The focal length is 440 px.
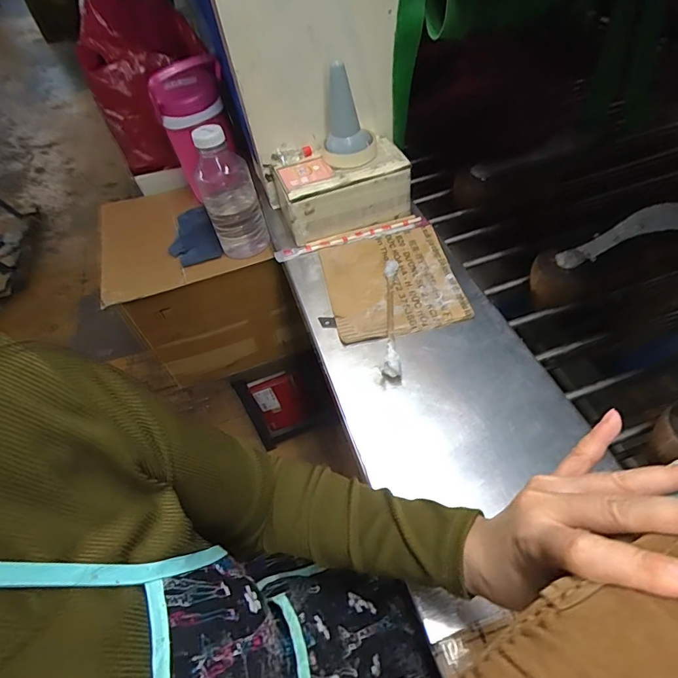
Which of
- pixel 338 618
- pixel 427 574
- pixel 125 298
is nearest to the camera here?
pixel 427 574

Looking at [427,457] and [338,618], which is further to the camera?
[427,457]

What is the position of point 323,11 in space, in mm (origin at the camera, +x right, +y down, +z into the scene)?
(-22, -477, 644)

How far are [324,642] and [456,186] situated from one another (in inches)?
28.25

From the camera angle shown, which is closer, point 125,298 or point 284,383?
point 125,298

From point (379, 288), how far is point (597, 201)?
0.436 meters

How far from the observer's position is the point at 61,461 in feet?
0.620

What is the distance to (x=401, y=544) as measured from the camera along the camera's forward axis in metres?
0.308

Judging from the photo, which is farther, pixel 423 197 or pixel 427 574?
pixel 423 197

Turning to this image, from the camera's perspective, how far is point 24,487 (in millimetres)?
178

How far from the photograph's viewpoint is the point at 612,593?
184mm

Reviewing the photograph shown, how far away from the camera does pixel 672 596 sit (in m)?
0.173

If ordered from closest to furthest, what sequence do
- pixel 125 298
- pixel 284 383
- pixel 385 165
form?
pixel 385 165
pixel 125 298
pixel 284 383

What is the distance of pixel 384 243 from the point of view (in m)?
0.677

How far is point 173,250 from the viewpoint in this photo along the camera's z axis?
87.1 centimetres

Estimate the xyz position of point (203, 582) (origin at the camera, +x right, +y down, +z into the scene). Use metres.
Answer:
(-0.072, 0.128, 0.233)

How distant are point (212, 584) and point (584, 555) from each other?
18.4cm

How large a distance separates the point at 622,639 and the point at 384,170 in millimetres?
613

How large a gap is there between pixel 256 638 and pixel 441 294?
0.456 m

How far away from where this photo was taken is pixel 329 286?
63.5 centimetres

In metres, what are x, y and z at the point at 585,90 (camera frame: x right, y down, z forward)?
(0.447, -0.450, 0.802)

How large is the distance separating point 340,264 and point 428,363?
221mm

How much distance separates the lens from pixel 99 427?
20.3 cm
